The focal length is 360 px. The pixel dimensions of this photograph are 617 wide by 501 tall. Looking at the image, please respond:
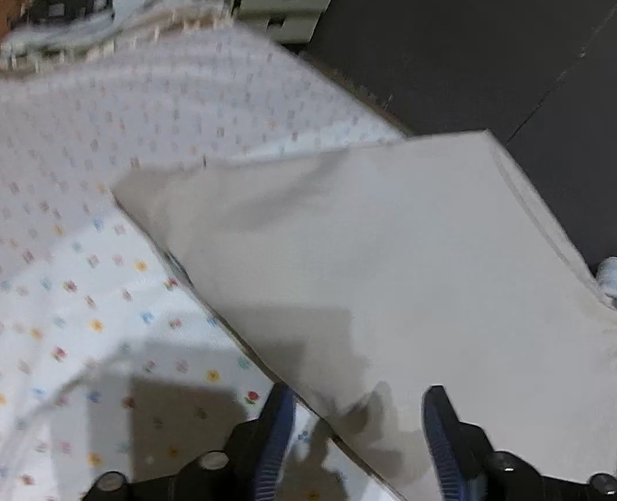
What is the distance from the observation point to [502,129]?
95.2cm

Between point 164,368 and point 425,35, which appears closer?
point 164,368

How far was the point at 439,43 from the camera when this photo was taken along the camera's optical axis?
3.231 ft

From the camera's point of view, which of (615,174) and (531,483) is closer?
(531,483)

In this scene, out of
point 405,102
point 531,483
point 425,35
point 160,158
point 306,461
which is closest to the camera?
point 531,483

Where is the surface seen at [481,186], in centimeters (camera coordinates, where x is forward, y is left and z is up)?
(30.9, -16.1, 6.5)

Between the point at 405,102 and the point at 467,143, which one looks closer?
the point at 467,143

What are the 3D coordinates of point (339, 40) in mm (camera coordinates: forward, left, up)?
(1271, -94, 854)

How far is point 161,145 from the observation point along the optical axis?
28.8 centimetres

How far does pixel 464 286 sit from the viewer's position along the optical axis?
0.241m

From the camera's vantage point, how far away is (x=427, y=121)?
3.785 feet

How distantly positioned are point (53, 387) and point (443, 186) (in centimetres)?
32.3

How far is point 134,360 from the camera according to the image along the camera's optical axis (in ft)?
0.593

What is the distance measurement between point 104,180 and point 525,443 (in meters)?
0.366

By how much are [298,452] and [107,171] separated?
0.253 meters

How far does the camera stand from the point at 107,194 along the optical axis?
245 millimetres

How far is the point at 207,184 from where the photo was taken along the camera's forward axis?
0.238m

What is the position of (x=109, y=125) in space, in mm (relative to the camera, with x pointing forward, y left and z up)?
(292, 193, 125)

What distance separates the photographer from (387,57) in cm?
115.4

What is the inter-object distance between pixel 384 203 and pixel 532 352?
162mm

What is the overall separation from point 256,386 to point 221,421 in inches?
1.16

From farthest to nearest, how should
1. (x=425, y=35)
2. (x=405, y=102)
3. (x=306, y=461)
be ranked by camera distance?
(x=405, y=102)
(x=425, y=35)
(x=306, y=461)

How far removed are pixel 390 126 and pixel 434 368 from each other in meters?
0.299
